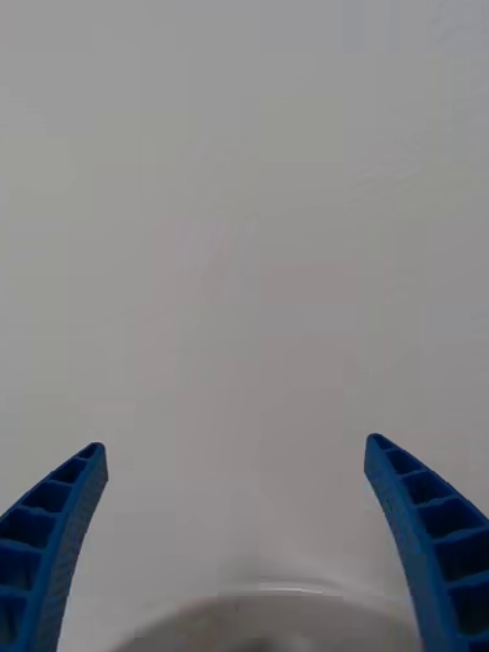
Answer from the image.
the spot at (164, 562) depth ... 27.0cm.
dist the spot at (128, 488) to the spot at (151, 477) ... 1.6cm.
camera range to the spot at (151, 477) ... 26.5cm.
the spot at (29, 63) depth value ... 24.8cm.
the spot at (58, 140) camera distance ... 25.1cm.
